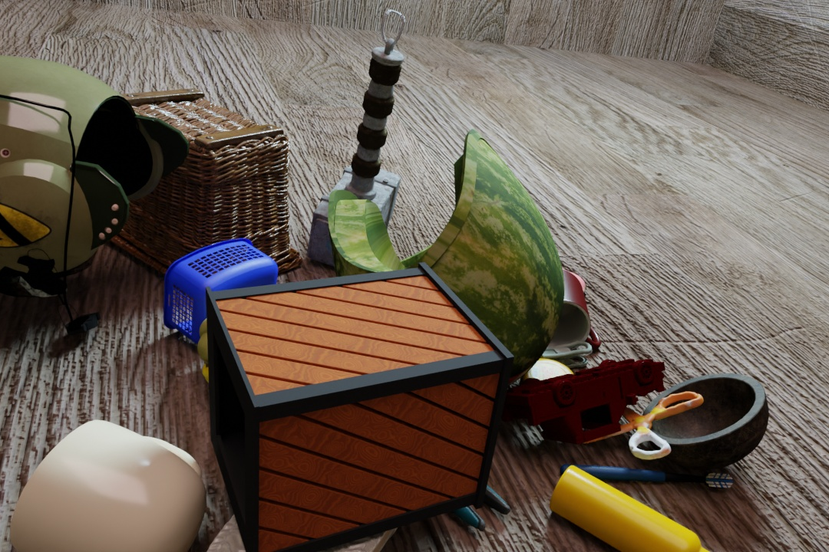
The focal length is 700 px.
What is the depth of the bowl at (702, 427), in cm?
69.5
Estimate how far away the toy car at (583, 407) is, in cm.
69.6
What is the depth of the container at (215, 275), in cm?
75.7
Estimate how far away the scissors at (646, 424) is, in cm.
68.8
